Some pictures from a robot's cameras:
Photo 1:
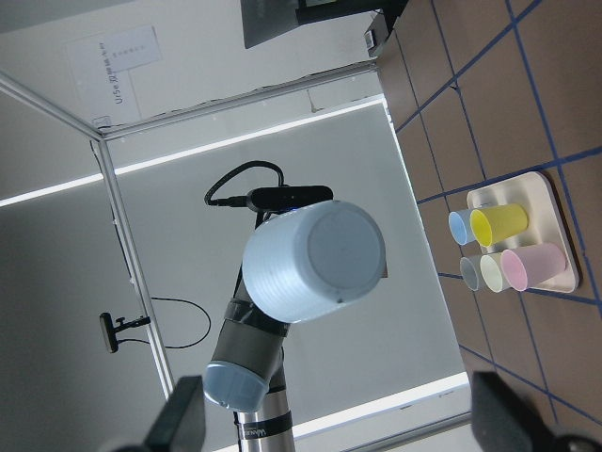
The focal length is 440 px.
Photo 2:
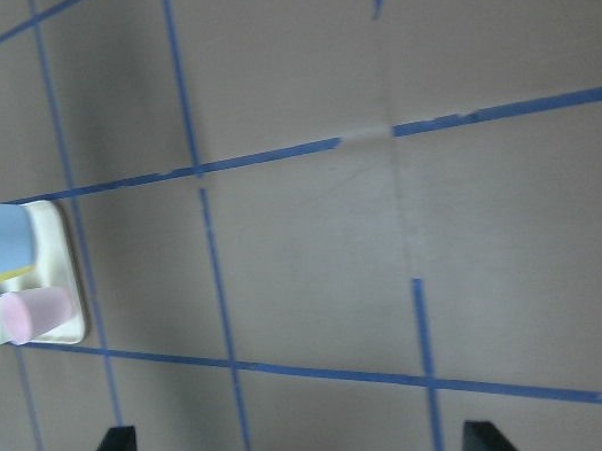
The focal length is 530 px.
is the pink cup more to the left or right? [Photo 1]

right

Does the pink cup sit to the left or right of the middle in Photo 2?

left

